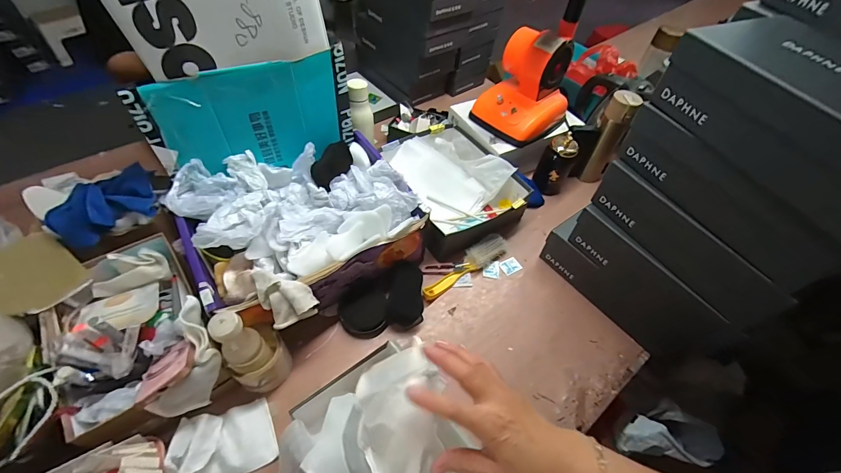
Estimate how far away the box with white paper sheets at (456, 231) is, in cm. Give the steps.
Edges: (405, 136), (459, 253)
True size across the view: about 31.0 cm
Apparent size = sqrt((459 - 405)^2 + (253 - 136)^2) = 129 px
Focal length: about 360 px
Distance from the camera = focal length * true size / apparent size = 360 * 31.0 / 129 = 86.5 cm
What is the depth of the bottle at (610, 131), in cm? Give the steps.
Edges: (632, 91), (581, 181)
True size across the view: about 25.5 cm
Apparent size = sqrt((632 - 581)^2 + (181 - 91)^2) = 103 px
Distance from the camera = focal length * true size / apparent size = 360 * 25.5 / 103 = 89.1 cm
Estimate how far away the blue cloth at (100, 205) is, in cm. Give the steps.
Edges: (45, 225), (150, 173)
True size across the view: about 20.9 cm
Apparent size = sqrt((150 - 45)^2 + (225 - 173)^2) = 117 px
Distance from the camera = focal length * true size / apparent size = 360 * 20.9 / 117 = 64.3 cm
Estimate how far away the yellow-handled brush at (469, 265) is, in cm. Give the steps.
Edges: (422, 293), (505, 239)
True size across the view: about 21.0 cm
Apparent size = sqrt((505 - 422)^2 + (293 - 239)^2) = 99 px
Distance from the camera = focal length * true size / apparent size = 360 * 21.0 / 99 = 76.4 cm
